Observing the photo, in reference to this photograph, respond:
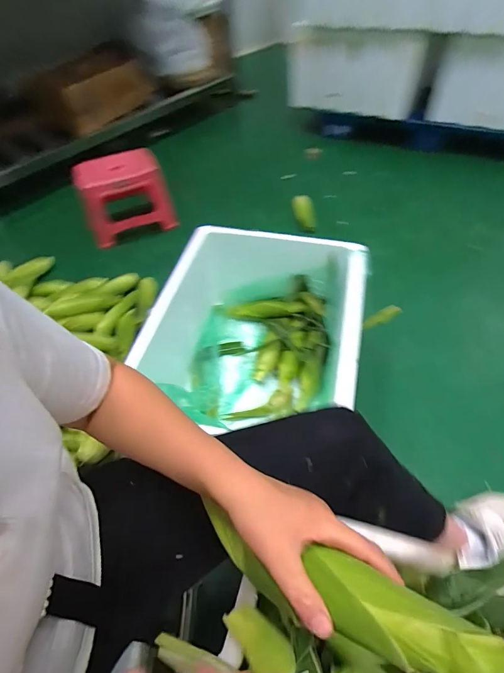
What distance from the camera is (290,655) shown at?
0.393 meters

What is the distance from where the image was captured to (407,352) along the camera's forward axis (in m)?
1.095

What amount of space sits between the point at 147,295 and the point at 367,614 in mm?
1137

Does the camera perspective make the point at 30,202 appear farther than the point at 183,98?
No

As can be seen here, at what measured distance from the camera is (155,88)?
6.850 ft

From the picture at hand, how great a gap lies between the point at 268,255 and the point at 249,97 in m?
1.743

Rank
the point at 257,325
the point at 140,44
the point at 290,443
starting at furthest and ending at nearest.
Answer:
1. the point at 140,44
2. the point at 257,325
3. the point at 290,443

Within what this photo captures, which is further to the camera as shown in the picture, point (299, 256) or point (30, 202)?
point (30, 202)

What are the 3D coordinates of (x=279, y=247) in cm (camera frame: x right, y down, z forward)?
(7.6, -24.7, 98.0)

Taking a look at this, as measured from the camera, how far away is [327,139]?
2056mm

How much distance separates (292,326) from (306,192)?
90.7cm

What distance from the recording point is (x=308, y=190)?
168.8 centimetres

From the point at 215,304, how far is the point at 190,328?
0.206 meters

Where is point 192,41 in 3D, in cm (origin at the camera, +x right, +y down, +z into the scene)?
(-35.9, -178.1, 213.8)

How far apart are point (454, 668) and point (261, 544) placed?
0.459 feet

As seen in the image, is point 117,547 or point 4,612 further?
point 117,547

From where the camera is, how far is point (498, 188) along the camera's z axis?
148.4 cm

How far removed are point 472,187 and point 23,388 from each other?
182.3 centimetres

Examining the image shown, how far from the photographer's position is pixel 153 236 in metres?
1.541

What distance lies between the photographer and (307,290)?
3.514ft

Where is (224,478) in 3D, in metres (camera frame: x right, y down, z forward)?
(-0.026, 0.131, 0.324)

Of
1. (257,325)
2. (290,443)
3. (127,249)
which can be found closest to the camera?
(290,443)

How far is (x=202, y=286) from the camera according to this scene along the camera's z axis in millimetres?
1127
